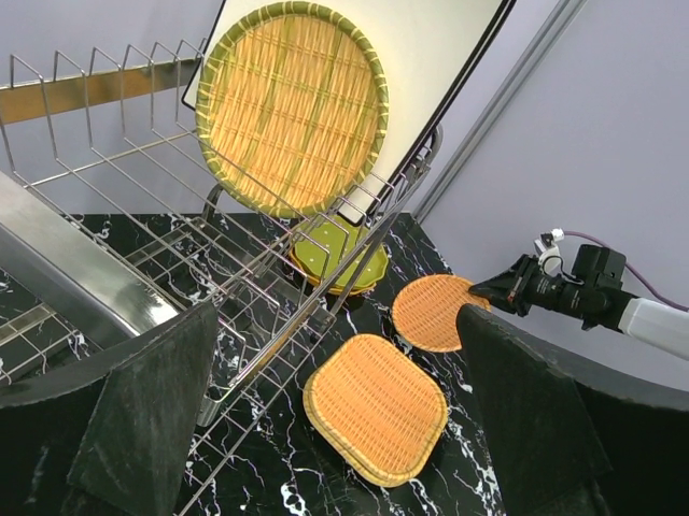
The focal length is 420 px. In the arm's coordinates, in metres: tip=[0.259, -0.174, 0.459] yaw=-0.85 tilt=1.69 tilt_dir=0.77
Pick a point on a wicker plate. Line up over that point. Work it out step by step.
Wicker plate: at (293, 96)
Going straight down, the gripper lands: below the picture
Gap right in the picture ≈ -0.032 m
Gap up in the picture ≈ 0.272 m
Picture right, in the arm's axes = (cos(yaw), sin(yaw)) = (cos(-0.85), sin(-0.85)) = (0.660, -0.751)
Picture up, in the arm's axes = (-sin(yaw), cos(yaw)) = (0.751, 0.660)
Move = gap right × picture right + gap up × picture up = -0.032 × (0.660, -0.751) + 0.272 × (0.751, 0.660) = (0.183, 0.204) m
Goal = tip + move = (0.259, -0.174) + (0.183, 0.204) = (0.442, 0.030) m
Distance to move = √(0.183² + 0.204²) = 0.274 m
Already lined up (within 0.02 m)? 0.274 ≥ 0.02, so no
